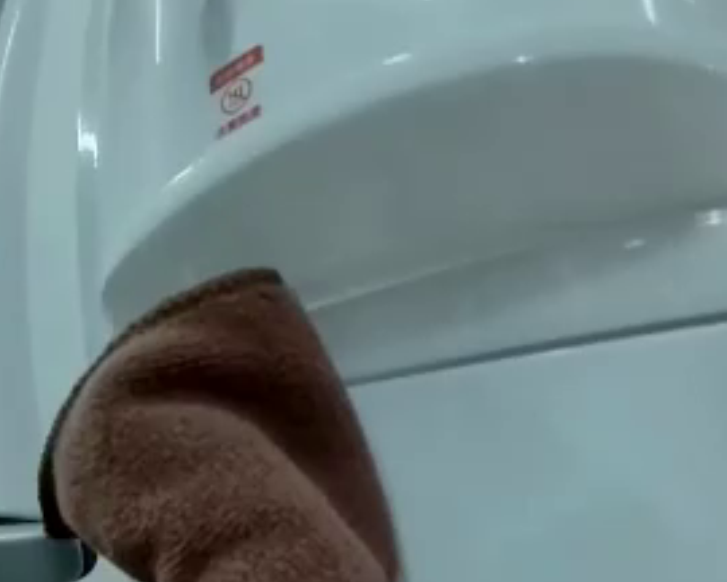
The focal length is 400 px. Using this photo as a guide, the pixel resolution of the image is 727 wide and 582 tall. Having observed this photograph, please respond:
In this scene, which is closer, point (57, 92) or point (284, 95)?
point (284, 95)

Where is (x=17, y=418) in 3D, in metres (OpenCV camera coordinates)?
(-0.474, 0.145, 0.425)

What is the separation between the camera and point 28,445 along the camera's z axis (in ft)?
1.375

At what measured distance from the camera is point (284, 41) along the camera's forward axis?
18.4 cm

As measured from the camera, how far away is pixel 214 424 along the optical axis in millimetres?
87

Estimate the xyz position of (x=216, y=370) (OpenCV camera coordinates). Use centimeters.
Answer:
(-3.6, 1.8, 9.4)

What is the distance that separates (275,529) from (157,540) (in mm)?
27

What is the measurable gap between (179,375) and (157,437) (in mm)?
16

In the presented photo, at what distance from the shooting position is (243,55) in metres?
0.196

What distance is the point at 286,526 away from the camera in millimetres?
77

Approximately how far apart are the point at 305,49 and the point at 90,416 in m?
0.169

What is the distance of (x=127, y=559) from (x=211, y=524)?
0.024 metres

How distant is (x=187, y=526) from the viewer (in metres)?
0.072

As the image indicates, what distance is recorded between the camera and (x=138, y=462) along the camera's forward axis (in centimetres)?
7.8

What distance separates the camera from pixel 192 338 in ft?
0.314

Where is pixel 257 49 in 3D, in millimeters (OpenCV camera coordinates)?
(-48, -119, 192)

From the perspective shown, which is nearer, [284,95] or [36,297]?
[284,95]

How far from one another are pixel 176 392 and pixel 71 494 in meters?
0.038

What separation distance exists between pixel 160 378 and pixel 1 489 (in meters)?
0.569

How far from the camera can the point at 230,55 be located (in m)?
0.201
